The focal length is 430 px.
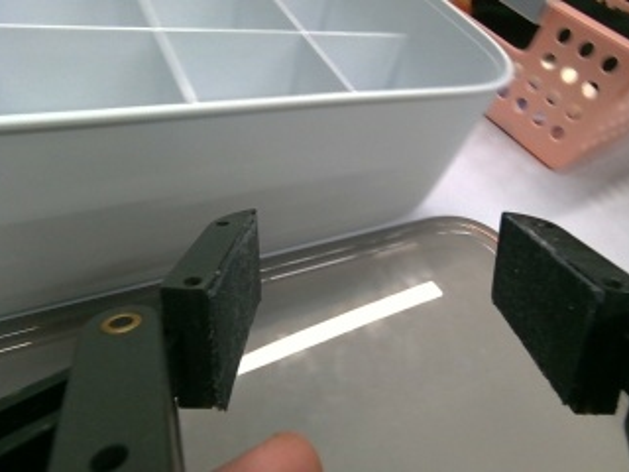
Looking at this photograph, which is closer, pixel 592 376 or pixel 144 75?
pixel 592 376

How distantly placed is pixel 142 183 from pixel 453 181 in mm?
179

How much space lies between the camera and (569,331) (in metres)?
0.07

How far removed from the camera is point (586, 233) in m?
0.24

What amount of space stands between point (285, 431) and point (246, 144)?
0.290ft

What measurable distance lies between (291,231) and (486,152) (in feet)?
0.53

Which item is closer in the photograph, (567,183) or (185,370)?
(185,370)

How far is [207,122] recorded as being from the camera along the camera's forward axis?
0.347ft

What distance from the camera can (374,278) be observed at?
181 millimetres

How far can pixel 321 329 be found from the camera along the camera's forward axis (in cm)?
16.2

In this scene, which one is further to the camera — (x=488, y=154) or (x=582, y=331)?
(x=488, y=154)

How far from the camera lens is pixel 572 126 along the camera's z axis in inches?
9.78

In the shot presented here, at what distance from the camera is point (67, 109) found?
16.2 cm

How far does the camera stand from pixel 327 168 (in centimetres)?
14.4

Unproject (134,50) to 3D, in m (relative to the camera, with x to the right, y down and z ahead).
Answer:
(-0.067, -0.069, 0.162)

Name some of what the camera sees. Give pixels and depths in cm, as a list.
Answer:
- box wall [215,177]: 12.4 cm

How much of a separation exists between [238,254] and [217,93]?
127 millimetres

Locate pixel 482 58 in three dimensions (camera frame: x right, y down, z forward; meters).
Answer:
(0.072, -0.076, 0.178)
